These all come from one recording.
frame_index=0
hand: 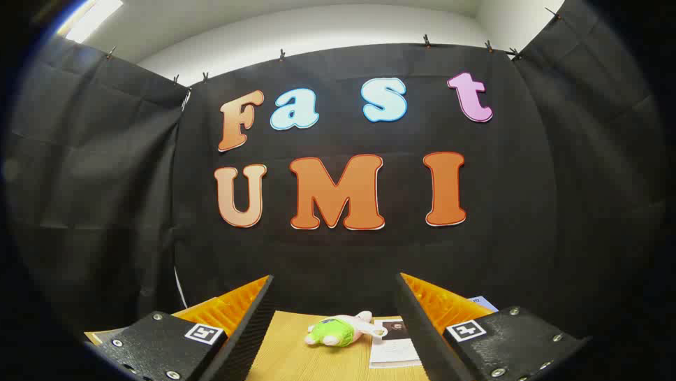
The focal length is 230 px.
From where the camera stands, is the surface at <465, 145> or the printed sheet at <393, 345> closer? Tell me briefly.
That would be the printed sheet at <393, 345>.

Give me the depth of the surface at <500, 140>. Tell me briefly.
Estimated at 29.4 inches.

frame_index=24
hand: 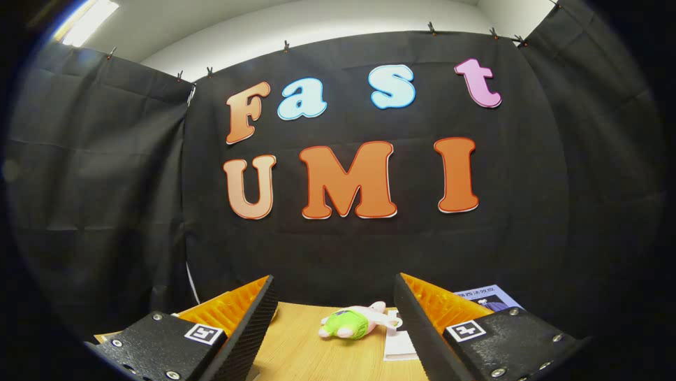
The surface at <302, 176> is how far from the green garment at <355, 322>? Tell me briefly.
approx 24.3 inches

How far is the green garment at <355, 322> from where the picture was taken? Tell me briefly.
It's roughly 18.4 inches from the lens.

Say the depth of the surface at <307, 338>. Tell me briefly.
Close to 20.3 inches.

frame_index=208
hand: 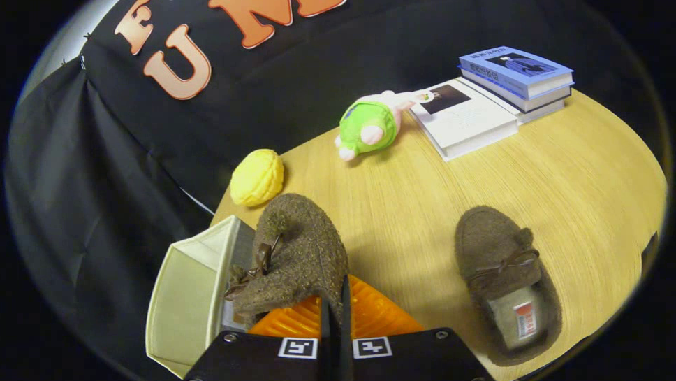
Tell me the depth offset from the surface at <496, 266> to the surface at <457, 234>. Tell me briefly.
Roughly 2.9 inches farther from the camera.

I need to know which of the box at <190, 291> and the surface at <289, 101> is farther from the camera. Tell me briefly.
The surface at <289, 101>, it's more distant.

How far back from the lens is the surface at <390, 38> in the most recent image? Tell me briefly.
Close to 19.9 inches.

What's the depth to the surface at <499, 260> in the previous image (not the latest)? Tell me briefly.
26.1 inches from the camera.

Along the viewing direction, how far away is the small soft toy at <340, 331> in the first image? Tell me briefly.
Roughly 18.2 inches.

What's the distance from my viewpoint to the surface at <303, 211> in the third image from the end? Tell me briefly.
33.5 inches, roughly.

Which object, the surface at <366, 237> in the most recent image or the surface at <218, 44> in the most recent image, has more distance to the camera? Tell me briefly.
The more distant is the surface at <218, 44> in the most recent image.

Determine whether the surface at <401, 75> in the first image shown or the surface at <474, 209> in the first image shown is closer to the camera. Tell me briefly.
Pretty sure it's the surface at <474, 209> in the first image shown.

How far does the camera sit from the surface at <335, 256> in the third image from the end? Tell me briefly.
It's roughly 31.6 inches from the lens.

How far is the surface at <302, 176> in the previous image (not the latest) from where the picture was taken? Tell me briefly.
Around 34.4 inches.

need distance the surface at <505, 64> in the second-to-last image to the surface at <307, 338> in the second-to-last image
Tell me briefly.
It's about 58.2 inches.

